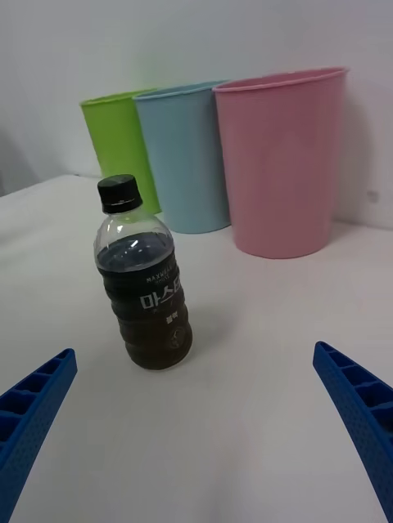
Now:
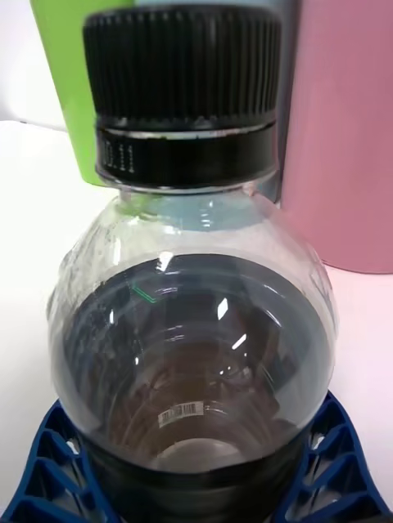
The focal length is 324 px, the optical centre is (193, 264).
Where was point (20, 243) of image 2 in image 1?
[74, 252]
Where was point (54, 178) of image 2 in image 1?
[95, 213]
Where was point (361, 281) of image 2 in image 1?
[267, 262]
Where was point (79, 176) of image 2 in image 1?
hidden
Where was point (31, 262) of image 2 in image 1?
[80, 261]
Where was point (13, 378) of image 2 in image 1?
[70, 311]
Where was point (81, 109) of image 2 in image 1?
[110, 169]
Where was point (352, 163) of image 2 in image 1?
[246, 193]
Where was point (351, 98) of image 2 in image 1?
[237, 161]
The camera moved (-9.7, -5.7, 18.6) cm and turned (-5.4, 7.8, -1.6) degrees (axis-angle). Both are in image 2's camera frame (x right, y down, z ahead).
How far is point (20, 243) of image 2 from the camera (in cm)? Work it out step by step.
In image 1: (74, 252)
Lens distortion: small
Corrected for the turn = (74, 252) rotated by (5.4, -7.8, 1.6) degrees = (20, 215)
Parallax in y = 215 - 243 = -28 px
Pixels from centre = 215 - 264 = -49 px
Depth = (focal length * move down - pixels from centre * move ahead) / parallax = (324 * (-5.7) - (-49) * 18.6) / (-28) = (-1846.8 - (-911.4)) / (-28) = -935.4 / (-28) = 33.4 cm
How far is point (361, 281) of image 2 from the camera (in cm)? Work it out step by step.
In image 1: (267, 262)
Lens distortion: small
Corrected for the turn = (267, 262) rotated by (5.4, -7.8, 1.6) degrees = (222, 233)
Parallax in x = 222 - 361 = -139 px
Pixels from centre = 222 - 193 = 29 px
Depth = (focal length * move right - pixels from centre * move ahead) / parallax = (324 * (-9.7) - 29 * 18.6) / (-139) = (-3142.8 - 539.4) / (-139) = -3682.2 / (-139) = 26.5 cm
